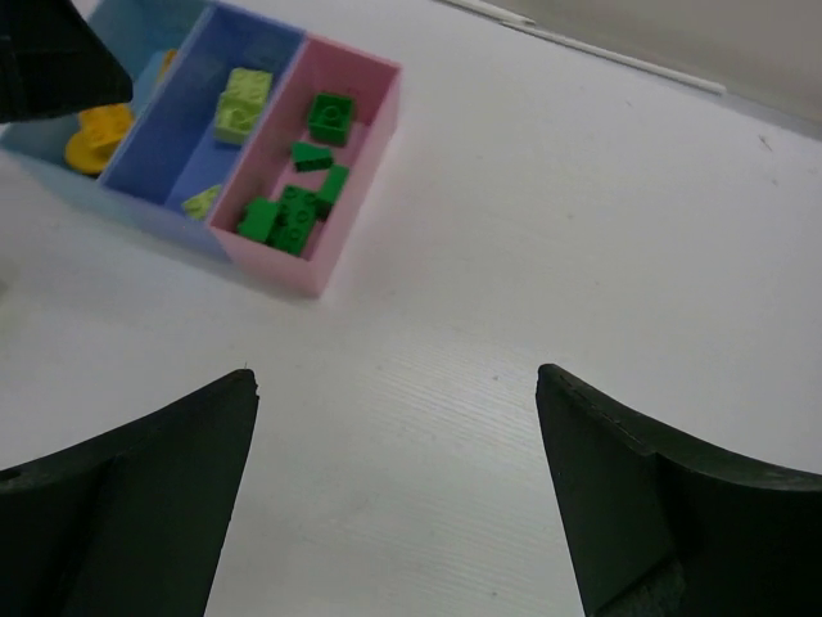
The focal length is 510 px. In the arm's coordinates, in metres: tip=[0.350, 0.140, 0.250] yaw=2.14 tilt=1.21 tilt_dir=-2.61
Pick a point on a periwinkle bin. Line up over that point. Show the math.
Periwinkle bin: at (170, 157)
Spot straight below the gripper: (379, 442)
Error right in the picture ~ -0.161 m
Error up in the picture ~ 0.208 m
Picture right, in the arm's axes = (cos(yaw), sin(yaw)) = (cos(2.14), sin(2.14)) = (-0.539, 0.842)
Picture up, in the arm's axes = (-sin(yaw), cos(yaw)) = (-0.842, -0.539)
Move = error right * picture right + error up * picture up = -0.161 * (-0.539, 0.842) + 0.208 * (-0.842, -0.539) = (-0.088, -0.248) m
New position = tip + move = (0.350, 0.140) + (-0.088, -0.248) = (0.262, -0.108) m
Length of the move = sqrt((-0.088)**2 + (-0.248)**2) = 0.263 m
Lined up before the move (within 0.02 m)? 0.263 >= 0.02, so no
